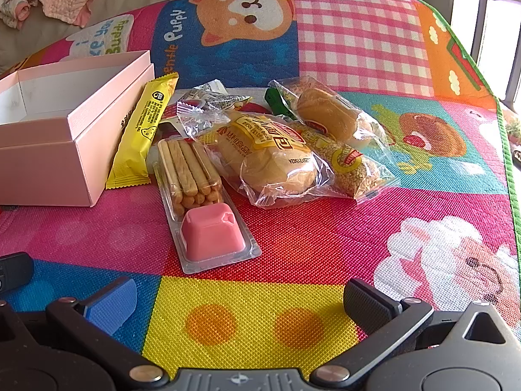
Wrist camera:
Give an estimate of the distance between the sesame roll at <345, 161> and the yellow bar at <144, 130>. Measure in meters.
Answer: about 0.154 m
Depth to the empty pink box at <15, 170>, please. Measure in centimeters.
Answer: about 18.1 cm
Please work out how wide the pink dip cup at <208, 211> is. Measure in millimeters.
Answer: about 32 mm
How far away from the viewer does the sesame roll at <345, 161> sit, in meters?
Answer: about 0.215 m
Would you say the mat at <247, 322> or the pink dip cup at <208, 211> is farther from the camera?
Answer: the pink dip cup
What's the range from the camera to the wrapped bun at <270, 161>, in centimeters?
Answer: about 18.5 cm
